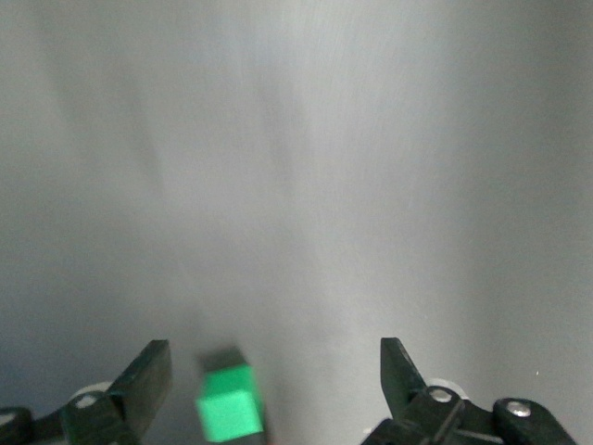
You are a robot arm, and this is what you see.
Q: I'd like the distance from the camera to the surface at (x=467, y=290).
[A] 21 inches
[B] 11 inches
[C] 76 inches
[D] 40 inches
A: B
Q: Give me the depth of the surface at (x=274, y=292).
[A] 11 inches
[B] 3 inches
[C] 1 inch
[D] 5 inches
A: A
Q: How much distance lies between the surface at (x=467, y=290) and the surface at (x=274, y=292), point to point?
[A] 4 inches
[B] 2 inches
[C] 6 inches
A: C
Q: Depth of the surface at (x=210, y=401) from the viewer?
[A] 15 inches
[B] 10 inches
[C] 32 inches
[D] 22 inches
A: B
